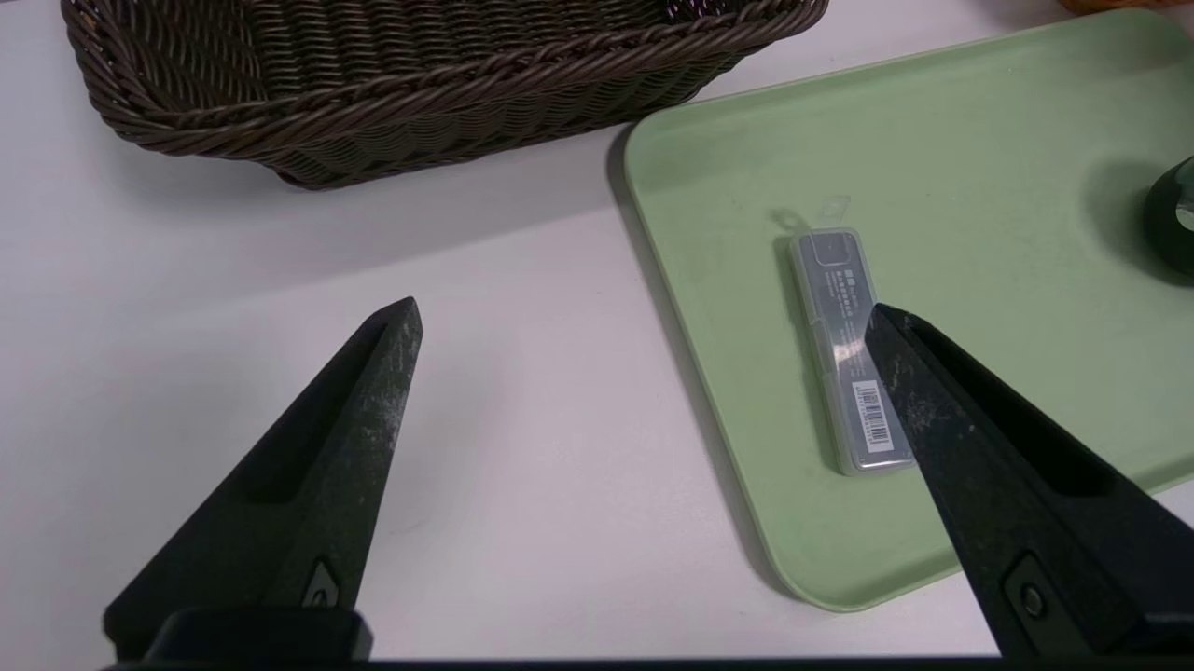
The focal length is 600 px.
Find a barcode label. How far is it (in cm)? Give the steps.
Location: (877, 431)
Endpoints: (864, 381), (881, 451)
Span in the image = √((881 − 864)² + (451 − 381)²) = 72 px
Actual span ≈ 3.3 cm
Depth = focal length × actual span ÷ span in the image = 600 × 3.3 ÷ 72 = 27.5 cm
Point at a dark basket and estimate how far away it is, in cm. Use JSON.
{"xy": [350, 91], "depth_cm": 22.1}
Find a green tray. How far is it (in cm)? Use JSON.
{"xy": [996, 143], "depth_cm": 35.7}
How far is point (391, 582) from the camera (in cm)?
26.3
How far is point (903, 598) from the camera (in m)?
0.277
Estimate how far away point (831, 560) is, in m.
0.278
